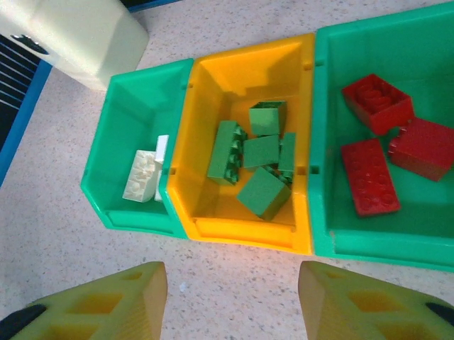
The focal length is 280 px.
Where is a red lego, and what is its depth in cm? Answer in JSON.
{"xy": [380, 105], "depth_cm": 21.7}
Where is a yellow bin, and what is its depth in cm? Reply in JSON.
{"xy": [229, 81], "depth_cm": 30.0}
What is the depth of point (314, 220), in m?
0.20
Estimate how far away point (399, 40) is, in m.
0.21
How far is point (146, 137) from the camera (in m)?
0.38
